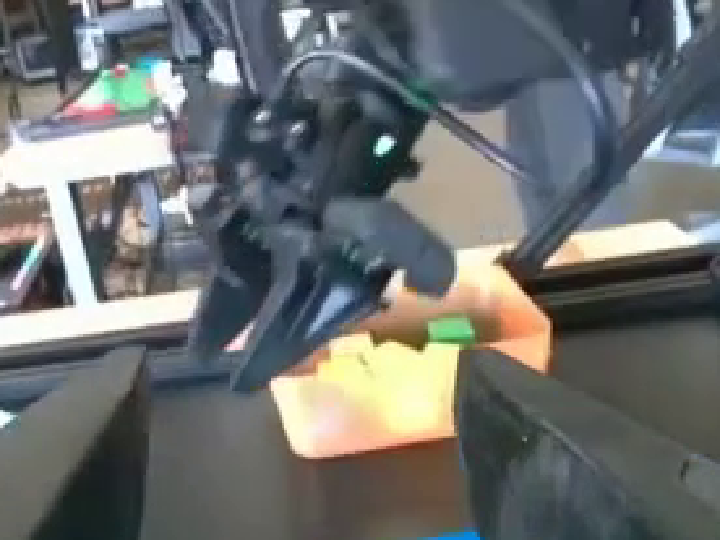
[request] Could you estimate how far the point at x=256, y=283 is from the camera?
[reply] 421mm
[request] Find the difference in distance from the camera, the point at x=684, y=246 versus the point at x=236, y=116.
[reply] 394mm
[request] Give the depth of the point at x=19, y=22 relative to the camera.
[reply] 4063mm
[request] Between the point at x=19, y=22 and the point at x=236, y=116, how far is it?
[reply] 4224mm
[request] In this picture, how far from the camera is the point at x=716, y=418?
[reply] 570mm
